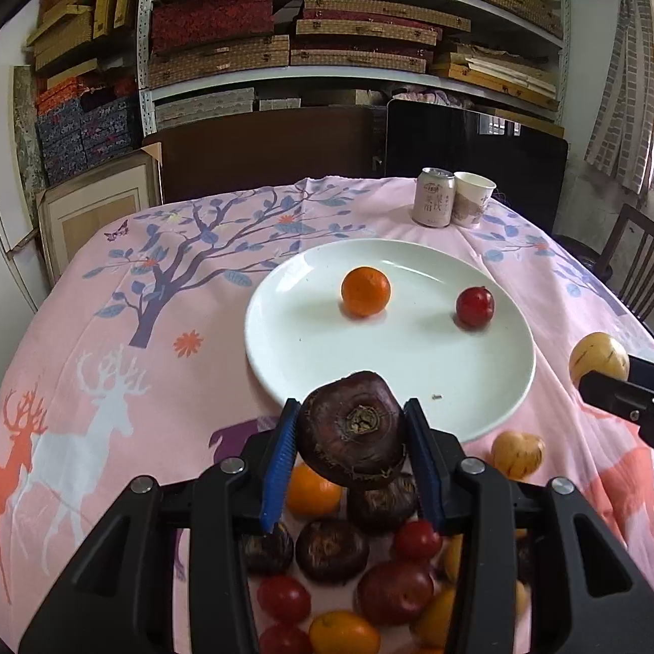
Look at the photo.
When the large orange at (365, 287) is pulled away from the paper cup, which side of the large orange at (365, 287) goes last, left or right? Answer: Right
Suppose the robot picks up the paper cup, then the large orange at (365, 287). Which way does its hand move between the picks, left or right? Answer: Left
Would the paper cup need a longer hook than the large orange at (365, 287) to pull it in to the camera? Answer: Yes
